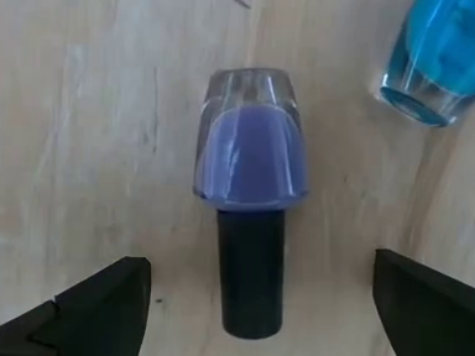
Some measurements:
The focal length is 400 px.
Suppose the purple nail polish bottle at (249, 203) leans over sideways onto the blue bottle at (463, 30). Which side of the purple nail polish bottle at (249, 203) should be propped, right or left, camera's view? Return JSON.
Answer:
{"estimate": "right"}
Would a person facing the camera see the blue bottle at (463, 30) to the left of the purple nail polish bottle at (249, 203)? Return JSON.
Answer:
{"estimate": "yes"}
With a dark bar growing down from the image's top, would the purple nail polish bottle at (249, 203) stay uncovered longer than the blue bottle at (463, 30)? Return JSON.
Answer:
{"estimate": "yes"}
